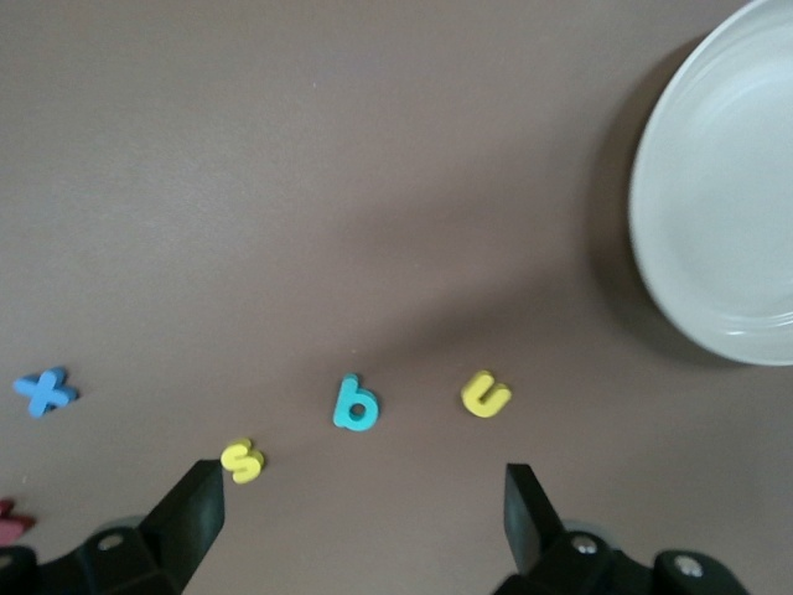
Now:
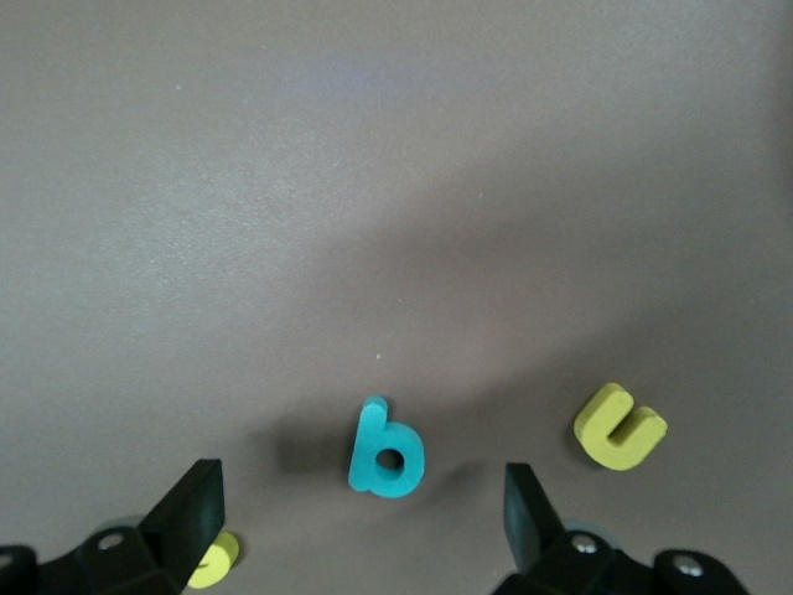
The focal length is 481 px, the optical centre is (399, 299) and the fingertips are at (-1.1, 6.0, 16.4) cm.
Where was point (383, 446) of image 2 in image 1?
[354, 402]
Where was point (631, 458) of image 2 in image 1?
[490, 411]
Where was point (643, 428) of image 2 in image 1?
[498, 395]
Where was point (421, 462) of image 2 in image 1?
[376, 412]
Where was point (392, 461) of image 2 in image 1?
[359, 410]
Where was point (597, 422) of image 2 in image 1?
[473, 391]
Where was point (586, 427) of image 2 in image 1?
[467, 393]
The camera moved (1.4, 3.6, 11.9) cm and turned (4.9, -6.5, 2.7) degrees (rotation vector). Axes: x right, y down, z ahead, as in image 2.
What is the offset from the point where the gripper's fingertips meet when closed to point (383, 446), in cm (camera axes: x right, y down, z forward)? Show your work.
Match in image 1: (354, 402)
Lens distortion: small
With the camera's turn undone = (354, 402) rotated by (-4.9, 6.5, -2.7) degrees = (414, 446)
Disparity in x = 414 - 383 = 31 px
Pixels from centre = 414 - 399 = 15 px
Depth = (focal length * move right - pixels from centre * move ahead) / disparity = (481 * 1.4 - 15 * 11.9) / 31 = (673.4 - 178.5) / 31 = 494.9 / 31 = 16.0 cm
Right of the camera = (x - centre x) * depth / focal length = (383 - 399) * 16.0 / 481 = -0.5 cm
Down from the camera = (y - centre y) * depth / focal length = (446 - 299) * 16.0 / 481 = 4.9 cm
Offset = (right, down, depth) - fingertips = (-0.5, 4.9, 16.0) - (-1.1, 6.0, 16.4) = (0.6, -1.1, -0.4) cm
Between the fingers? maybe
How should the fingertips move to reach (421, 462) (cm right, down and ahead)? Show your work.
Match in image 1: (376, 412)
Lens distortion: small, but there's too little parallax to triangulate reliably
Depth: about 16.1 cm
Right of the camera = (x - centre x) * depth / focal length = (421 - 399) * 16.1 / 481 = 0.7 cm
Down from the camera = (y - centre y) * depth / focal length = (462 - 299) * 16.1 / 481 = 5.5 cm
Offset = (right, down, depth) - fingertips = (0.7, 5.5, 16.1) - (-1.1, 6.0, 16.4) = (1.8, -0.5, -0.3) cm
Between the fingers? yes
